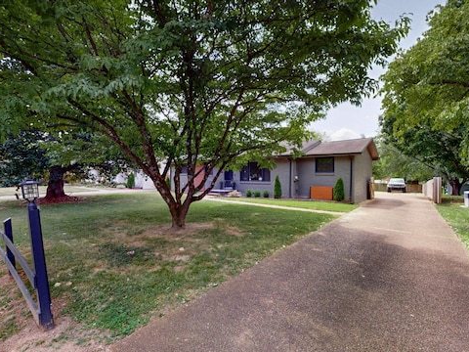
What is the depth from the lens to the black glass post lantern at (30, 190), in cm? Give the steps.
Edge pixels: (29, 178), (29, 202)
Real size parallel to the image plane ~ 29.8 cm
Apparent size = 202 - 178 = 24 px
Focal length ~ 250 px
Depth = focal length * real size / apparent size = 250 * 29.8 / 24 = 310.4 cm
